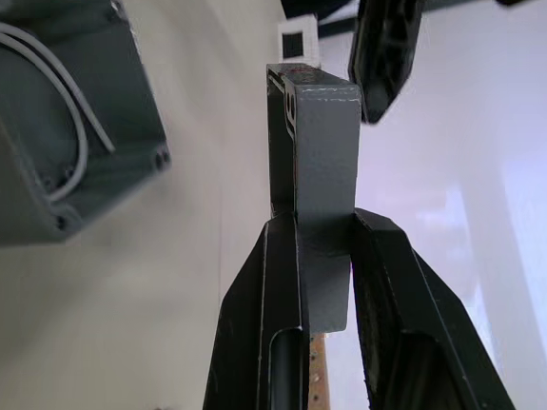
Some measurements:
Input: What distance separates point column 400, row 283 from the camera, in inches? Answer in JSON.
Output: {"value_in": 2.6}
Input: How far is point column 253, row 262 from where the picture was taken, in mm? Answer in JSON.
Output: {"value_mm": 79}
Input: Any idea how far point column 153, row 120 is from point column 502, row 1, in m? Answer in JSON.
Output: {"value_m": 0.180}
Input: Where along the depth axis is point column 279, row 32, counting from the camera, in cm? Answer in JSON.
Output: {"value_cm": 65.5}
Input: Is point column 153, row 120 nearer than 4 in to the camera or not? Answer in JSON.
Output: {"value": false}
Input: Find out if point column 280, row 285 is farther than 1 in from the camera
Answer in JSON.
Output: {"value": true}
